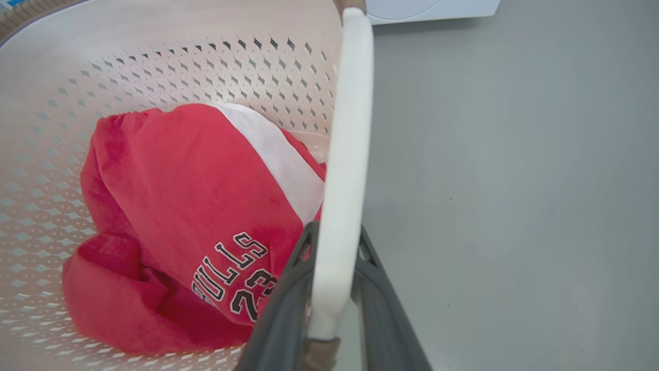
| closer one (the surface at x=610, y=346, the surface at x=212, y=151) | The surface at x=212, y=151 |
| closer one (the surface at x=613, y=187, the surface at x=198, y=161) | The surface at x=198, y=161 |
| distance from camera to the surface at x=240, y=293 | 14.0 cm |
